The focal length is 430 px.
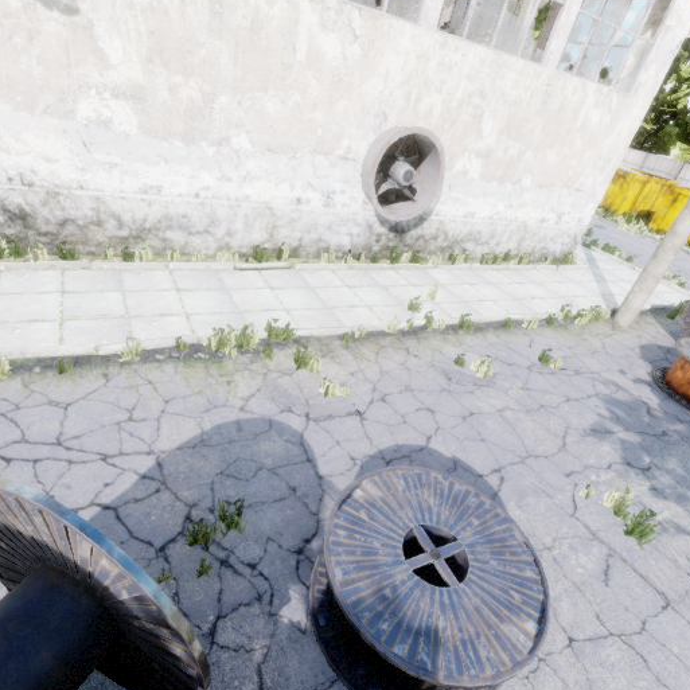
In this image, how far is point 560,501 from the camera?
5.97 metres

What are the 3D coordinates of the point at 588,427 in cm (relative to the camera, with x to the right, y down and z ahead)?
(438, 150, 768)

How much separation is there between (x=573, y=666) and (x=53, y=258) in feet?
35.5

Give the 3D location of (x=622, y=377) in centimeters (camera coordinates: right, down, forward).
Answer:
(619, 76, 962)

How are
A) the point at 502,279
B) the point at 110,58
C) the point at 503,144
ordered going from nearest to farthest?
the point at 110,58 → the point at 503,144 → the point at 502,279

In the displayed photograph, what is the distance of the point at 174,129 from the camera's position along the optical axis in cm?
891

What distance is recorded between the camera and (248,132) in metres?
9.54

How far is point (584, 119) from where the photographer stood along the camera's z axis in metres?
13.5

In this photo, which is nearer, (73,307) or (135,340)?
(135,340)

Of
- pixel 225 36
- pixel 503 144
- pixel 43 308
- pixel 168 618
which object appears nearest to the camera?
pixel 168 618

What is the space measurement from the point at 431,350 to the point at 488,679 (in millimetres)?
6338

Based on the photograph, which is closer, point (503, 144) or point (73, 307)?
point (73, 307)

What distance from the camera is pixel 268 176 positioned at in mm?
10228

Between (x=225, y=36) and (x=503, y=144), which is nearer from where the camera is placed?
(x=225, y=36)

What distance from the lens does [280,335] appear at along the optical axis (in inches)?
313

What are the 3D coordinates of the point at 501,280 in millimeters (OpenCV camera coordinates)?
(4845, -1952, 13562)

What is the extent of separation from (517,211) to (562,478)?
10420 mm

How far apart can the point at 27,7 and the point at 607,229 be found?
26455mm

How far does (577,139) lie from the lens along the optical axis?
45.3 ft

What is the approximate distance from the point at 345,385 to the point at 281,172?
19.2 ft

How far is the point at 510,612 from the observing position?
3.50 meters

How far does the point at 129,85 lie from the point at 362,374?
6825mm

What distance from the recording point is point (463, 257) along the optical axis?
14.2 meters
